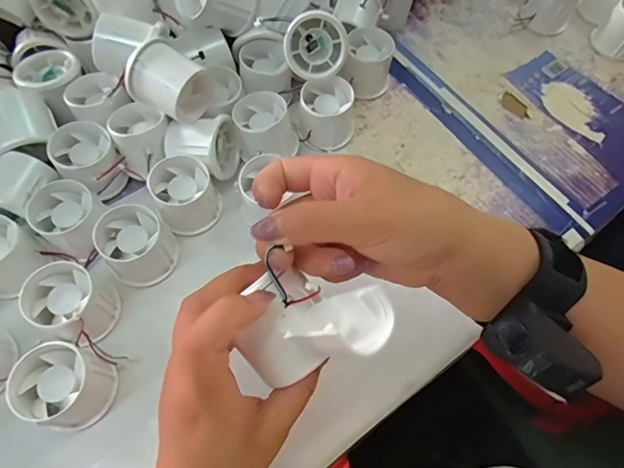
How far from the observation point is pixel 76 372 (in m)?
0.298

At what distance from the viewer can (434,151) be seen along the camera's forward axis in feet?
1.446

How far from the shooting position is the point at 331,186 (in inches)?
9.22

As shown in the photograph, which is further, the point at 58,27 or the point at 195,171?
the point at 58,27

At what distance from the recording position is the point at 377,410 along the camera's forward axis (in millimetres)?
330

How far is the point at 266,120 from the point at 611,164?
1.193 ft

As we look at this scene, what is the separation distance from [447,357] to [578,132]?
0.987 feet

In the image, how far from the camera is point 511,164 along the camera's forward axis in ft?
1.448

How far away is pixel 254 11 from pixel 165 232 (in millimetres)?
222

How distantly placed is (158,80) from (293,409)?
0.266 metres

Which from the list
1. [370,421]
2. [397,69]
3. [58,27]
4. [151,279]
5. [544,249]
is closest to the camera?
[544,249]

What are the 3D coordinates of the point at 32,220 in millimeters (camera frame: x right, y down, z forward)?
(-224, -11, 340)

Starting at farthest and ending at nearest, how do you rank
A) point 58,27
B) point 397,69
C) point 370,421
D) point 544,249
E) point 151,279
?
point 397,69 → point 58,27 → point 151,279 → point 370,421 → point 544,249

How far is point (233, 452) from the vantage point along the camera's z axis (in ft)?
0.708

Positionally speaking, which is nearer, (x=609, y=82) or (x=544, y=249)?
(x=544, y=249)

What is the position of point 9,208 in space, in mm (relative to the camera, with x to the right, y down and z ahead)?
(-240, -20, 338)

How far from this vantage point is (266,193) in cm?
23.1

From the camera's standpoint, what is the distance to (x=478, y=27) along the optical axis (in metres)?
0.533

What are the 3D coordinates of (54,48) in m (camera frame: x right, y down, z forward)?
(-0.254, -0.183, 0.418)

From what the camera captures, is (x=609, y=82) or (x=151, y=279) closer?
(x=151, y=279)

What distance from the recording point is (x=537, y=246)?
23.8 centimetres

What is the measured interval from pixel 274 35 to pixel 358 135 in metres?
0.128

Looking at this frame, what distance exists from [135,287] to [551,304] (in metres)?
0.311
